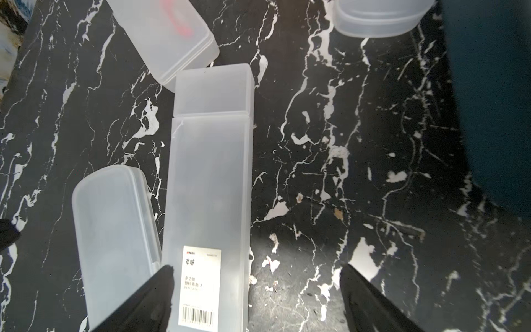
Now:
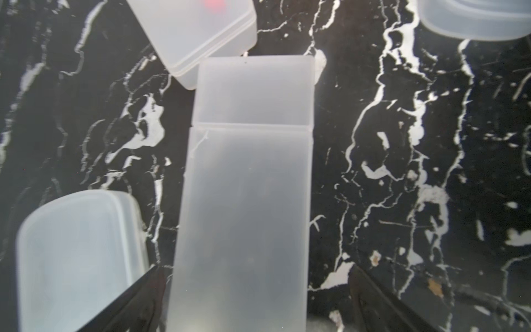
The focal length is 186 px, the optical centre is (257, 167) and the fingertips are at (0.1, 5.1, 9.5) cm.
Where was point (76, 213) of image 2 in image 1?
[105, 181]
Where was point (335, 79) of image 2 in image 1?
[274, 76]
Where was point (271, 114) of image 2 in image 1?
[222, 105]
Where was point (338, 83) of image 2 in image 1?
[276, 79]
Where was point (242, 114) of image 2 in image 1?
[204, 106]
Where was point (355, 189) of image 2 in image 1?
[286, 153]
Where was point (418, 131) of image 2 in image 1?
[330, 108]
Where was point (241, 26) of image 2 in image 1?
[203, 45]
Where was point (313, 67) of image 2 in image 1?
[250, 70]
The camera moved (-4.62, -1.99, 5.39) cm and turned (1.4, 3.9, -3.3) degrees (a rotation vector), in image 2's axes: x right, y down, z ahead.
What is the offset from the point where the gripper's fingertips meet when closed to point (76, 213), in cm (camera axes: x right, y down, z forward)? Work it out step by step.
Same point in image 1: (105, 181)
Lens distortion: small
Without the rotation = (105, 181) rotated by (-1.4, -3.9, 3.3) degrees = (82, 177)
Disparity in y = 177 - 213 = -36 px
Pixels from centre = 177 - 167 = 10 px
Depth = (focal length * move down - pixels from centre * move ahead) / disparity = (186 * (-1.99) - 10 * 5.39) / (-36) = (-370.14 - 53.9) / (-36) = -424.04 / (-36) = 11.8 cm
Right of the camera: about -11.5 cm
Down from the camera: about 2.7 cm
From the fingertips = (right, down, depth) - fingertips = (-11.5, 2.7, 11.8) - (0.1, 5.1, 9.5) = (-11.6, -2.4, 2.3) cm
Between the fingers? no
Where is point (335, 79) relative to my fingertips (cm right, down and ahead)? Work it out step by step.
Same point in image 1: (274, 76)
Lens distortion: small
Without the rotation = (274, 76) rotated by (-1.4, -3.9, 3.3) degrees = (266, 83)
Disparity in x = 266 - 335 = -69 px
Pixels from centre = 266 - 257 = 9 px
Depth = (focal length * move right - pixels from centre * move ahead) / disparity = (186 * (-4.62) - 9 * 5.39) / (-69) = (-859.32 - 48.51) / (-69) = -907.83 / (-69) = 13.2 cm
Right of the camera: about 5.6 cm
Down from the camera: about -5.8 cm
From the fingertips = (right, down, depth) - fingertips = (5.6, -5.8, 13.2) - (0.1, 5.1, 9.5) = (5.5, -10.9, 3.7) cm
Between the fingers? no
